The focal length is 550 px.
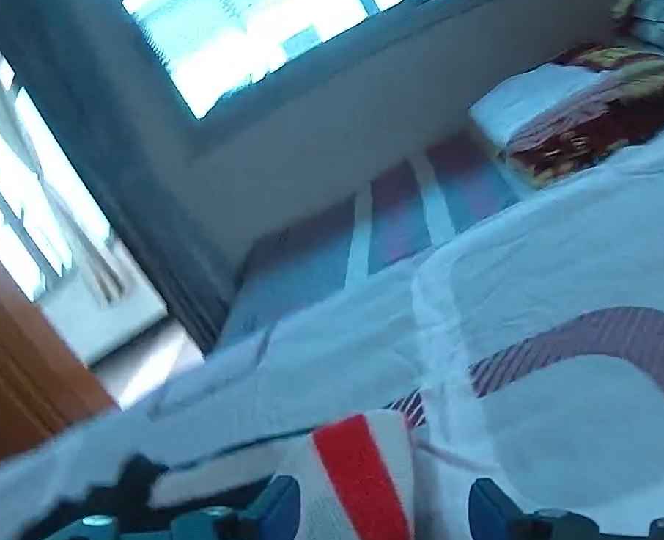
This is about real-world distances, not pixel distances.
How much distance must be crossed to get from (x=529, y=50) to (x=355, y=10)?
22.92 inches

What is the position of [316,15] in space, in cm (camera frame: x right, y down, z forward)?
(-7.1, -86.1, 170.4)

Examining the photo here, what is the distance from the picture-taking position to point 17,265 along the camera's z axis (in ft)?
11.328

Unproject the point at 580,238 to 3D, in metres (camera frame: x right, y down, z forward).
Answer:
(0.130, -0.020, 0.268)

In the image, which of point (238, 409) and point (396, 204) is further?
point (396, 204)

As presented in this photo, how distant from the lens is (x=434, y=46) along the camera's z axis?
1630mm

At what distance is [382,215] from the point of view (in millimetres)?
1452

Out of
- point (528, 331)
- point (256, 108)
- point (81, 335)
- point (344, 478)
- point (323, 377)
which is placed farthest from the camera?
point (81, 335)

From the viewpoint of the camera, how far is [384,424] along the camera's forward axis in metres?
0.195

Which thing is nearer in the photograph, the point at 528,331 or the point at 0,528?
the point at 528,331

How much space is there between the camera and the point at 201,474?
0.857 feet

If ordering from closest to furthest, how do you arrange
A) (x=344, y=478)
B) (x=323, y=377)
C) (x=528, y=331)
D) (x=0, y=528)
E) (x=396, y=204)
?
(x=344, y=478), (x=528, y=331), (x=323, y=377), (x=0, y=528), (x=396, y=204)

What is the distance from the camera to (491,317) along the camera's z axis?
0.825 ft

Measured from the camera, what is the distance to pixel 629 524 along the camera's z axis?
124 millimetres

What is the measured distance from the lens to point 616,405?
0.164 meters

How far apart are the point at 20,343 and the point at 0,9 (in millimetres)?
1379

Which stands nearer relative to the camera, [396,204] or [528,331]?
[528,331]

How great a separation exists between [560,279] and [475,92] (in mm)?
1575

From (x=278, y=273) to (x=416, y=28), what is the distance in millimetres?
892

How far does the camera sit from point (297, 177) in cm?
180.0

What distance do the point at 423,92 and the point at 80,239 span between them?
2.717m

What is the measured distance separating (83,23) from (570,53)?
1.558 metres

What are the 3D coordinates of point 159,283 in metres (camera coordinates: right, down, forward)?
(-0.598, 0.032, 1.833)
